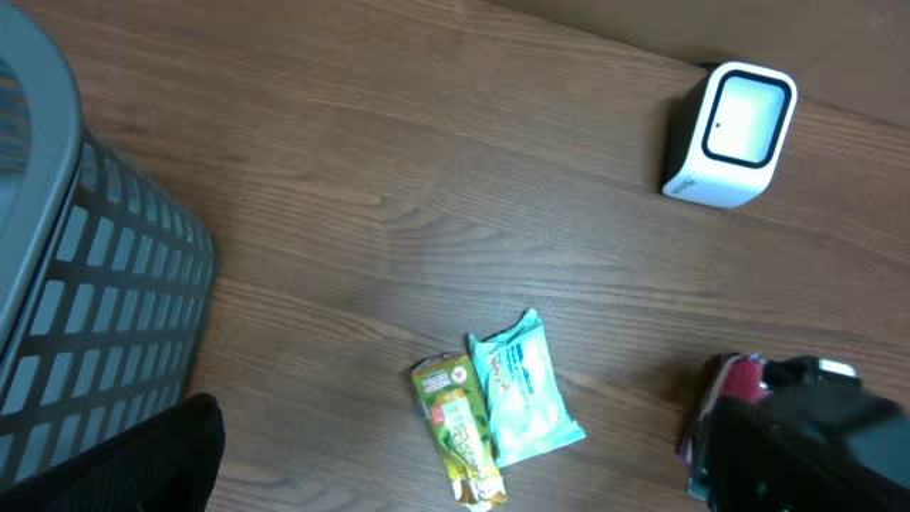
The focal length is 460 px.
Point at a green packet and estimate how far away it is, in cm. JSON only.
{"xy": [444, 376], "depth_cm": 41.5}
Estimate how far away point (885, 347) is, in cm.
49.8
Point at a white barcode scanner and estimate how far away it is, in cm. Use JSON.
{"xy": [734, 113], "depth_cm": 43.9}
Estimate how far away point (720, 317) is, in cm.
48.8
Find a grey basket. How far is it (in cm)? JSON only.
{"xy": [105, 248], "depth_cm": 24.9}
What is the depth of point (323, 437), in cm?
43.8
